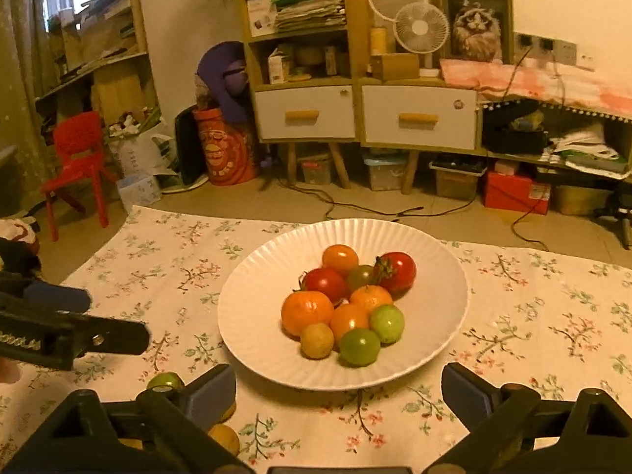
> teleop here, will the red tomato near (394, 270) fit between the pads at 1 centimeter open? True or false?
false
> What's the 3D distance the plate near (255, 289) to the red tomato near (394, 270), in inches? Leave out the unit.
5.1
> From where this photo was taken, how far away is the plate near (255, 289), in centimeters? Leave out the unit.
33.4
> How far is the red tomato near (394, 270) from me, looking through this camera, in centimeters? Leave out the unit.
30.2
